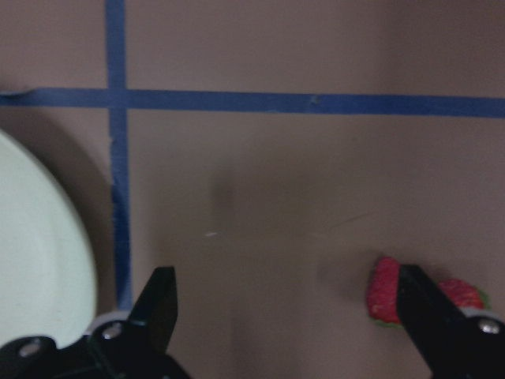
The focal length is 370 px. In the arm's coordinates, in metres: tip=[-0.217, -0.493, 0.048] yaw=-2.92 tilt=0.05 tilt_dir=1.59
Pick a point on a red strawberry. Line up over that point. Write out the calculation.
Red strawberry: pixel (381, 294)
Going straight down, the gripper lands at: (282, 236)
Offset right in the picture ≈ 0.051 m
Offset up in the picture ≈ -0.025 m
Picture right, in the arm's axes = (cos(yaw), sin(yaw)) = (cos(-2.92), sin(-2.92)) = (-0.976, -0.220)
Picture up, in the arm's axes = (-sin(yaw), cos(yaw)) = (0.220, -0.976)
Move = offset right × picture right + offset up × picture up = 0.051 × (-0.976, -0.220) + (-0.025) × (0.220, -0.976) = (-0.055, 0.013) m
Target = tip + move = (-0.217, -0.493) + (-0.055, 0.013) = (-0.272, -0.480) m
Distance to move = √((-0.055)² + 0.013²) = 0.057 m
Lined up already (within 0.02 m)? 0.057 ≥ 0.02, so no
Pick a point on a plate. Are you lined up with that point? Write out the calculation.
Plate: pixel (48, 278)
Going straight down, the gripper lands at: (282, 236)
Offset right in the picture ≈ -0.130 m
Offset up in the picture ≈ -0.022 m
Picture right, in the arm's axes = (cos(yaw), sin(yaw)) = (cos(-2.92), sin(-2.92)) = (-0.976, -0.220)
Picture up, in the arm's axes = (-sin(yaw), cos(yaw)) = (0.220, -0.976)
Move = offset right × picture right + offset up × picture up = -0.130 × (-0.976, -0.220) + (-0.022) × (0.220, -0.976) = (0.122, 0.050) m
Target = tip + move = (-0.217, -0.493) + (0.122, 0.050) = (-0.095, -0.443) m
Distance to move = √(0.122² + 0.050²) = 0.132 m
Lined up (within 0.02 m)? 0.132 ≥ 0.02, so no
